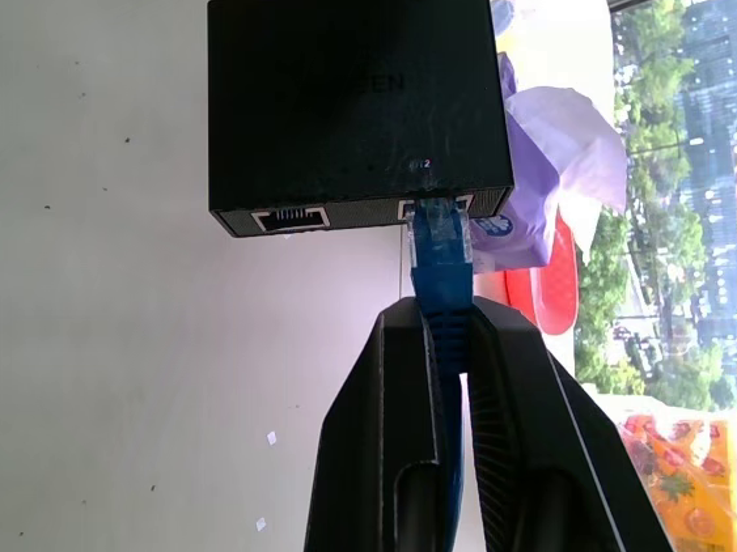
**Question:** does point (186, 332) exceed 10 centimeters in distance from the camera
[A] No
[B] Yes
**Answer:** [B] Yes

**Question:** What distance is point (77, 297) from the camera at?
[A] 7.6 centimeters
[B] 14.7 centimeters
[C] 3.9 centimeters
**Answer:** [B] 14.7 centimeters

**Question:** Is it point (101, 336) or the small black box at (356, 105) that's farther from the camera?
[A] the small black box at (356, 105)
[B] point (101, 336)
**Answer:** [B] point (101, 336)

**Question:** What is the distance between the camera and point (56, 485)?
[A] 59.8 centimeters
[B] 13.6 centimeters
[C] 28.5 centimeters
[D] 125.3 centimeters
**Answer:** [B] 13.6 centimeters

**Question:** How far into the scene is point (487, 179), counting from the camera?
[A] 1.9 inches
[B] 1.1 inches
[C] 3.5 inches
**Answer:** [C] 3.5 inches

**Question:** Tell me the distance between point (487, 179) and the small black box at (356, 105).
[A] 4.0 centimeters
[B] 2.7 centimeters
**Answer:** [B] 2.7 centimeters

